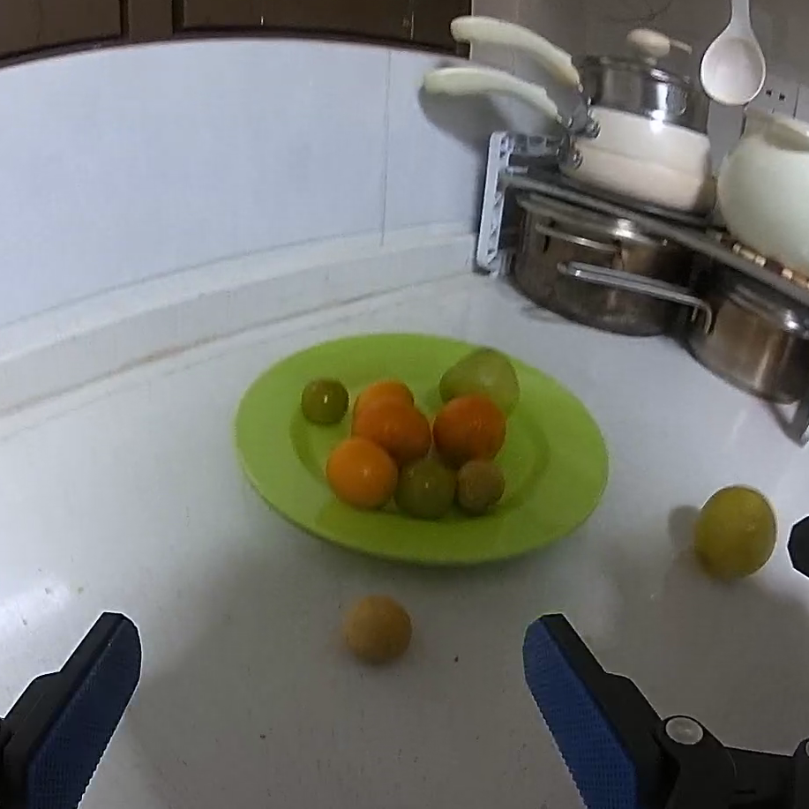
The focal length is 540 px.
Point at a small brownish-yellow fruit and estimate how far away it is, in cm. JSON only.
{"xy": [378, 629], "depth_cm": 20.5}
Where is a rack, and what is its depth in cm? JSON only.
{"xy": [673, 221], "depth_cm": 37.7}
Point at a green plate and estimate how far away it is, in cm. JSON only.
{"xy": [550, 483], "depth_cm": 28.4}
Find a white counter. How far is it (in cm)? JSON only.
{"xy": [250, 801], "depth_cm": 16.8}
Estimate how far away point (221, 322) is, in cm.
43.0
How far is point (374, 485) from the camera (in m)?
0.256
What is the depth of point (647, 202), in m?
0.395
